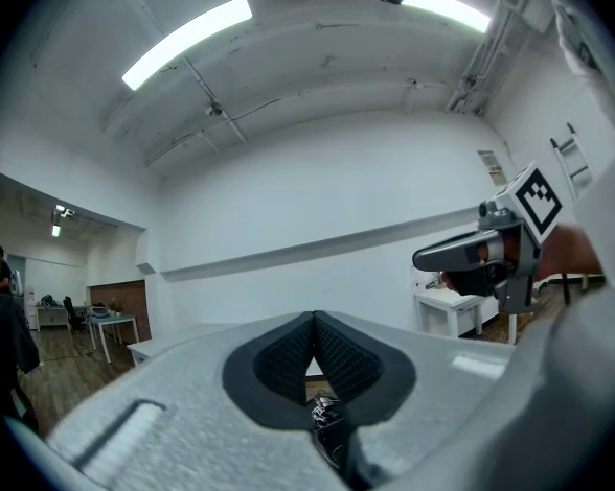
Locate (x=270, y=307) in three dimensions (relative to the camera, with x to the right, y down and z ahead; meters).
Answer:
(-0.415, 0.696, 1.688)

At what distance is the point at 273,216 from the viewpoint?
5.448 feet

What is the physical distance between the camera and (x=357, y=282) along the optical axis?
1564 mm

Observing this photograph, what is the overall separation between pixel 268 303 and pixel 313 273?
2.016ft

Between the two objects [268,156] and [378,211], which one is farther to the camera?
[268,156]

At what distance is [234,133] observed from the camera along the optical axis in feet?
5.806

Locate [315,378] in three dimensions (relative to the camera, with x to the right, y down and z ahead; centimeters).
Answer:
(7.4, 146.9, 145.4)

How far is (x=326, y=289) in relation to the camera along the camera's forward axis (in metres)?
1.608

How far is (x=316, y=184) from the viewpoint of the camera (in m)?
1.629

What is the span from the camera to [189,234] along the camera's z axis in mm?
1849

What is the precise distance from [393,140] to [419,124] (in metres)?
0.592

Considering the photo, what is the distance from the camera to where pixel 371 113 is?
1.656 m

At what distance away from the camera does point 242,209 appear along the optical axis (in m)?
1.746

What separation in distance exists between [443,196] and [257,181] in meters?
2.170

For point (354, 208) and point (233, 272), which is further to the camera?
point (233, 272)

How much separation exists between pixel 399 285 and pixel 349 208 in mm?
958

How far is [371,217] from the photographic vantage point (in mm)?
1483

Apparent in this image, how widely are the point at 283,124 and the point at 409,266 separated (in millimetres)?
2374

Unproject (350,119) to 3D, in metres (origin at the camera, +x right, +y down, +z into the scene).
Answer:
(0.565, -1.668, 1.690)

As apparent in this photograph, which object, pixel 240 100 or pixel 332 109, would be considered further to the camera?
pixel 332 109

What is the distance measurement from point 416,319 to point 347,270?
3.062 ft
